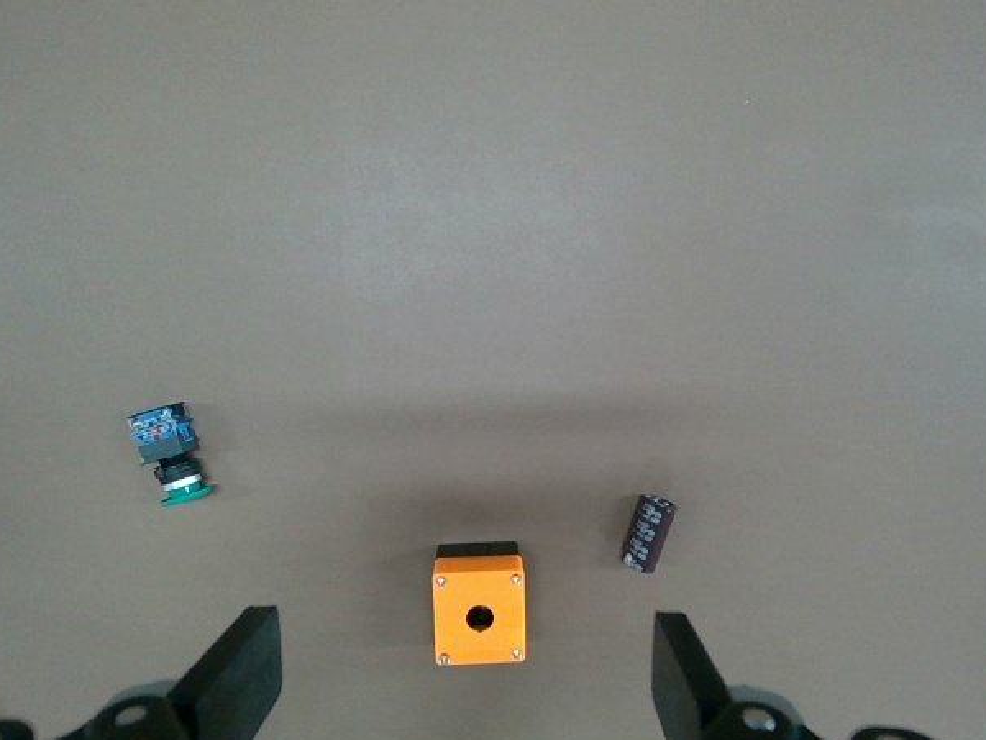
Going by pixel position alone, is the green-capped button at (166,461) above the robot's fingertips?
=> Yes.
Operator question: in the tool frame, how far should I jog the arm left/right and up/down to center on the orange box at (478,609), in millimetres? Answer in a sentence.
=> Aligning the claw with the orange box at (478,609) in the end effector's frame takes 15 millimetres to the left and 151 millimetres down.
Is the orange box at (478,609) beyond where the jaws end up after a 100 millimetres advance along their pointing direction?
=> yes
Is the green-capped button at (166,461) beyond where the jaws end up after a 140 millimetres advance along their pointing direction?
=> yes
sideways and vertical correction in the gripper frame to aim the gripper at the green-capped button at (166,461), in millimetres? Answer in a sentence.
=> The sideways and vertical offset from the gripper's axis to the green-capped button at (166,461) is 263 millimetres to the left and 32 millimetres down.
